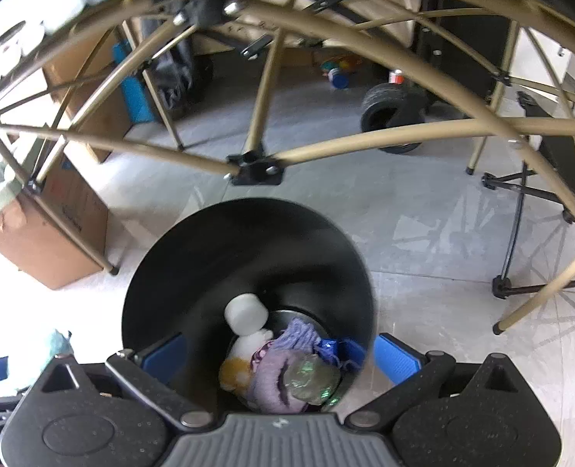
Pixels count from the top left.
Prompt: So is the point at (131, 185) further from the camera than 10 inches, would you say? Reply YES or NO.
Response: YES

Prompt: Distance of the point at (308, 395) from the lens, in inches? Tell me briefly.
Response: Close to 11.4 inches.

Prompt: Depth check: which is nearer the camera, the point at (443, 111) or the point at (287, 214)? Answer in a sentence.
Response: The point at (287, 214) sits closer.

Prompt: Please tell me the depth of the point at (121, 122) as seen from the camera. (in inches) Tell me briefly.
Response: Approximately 35.0 inches.

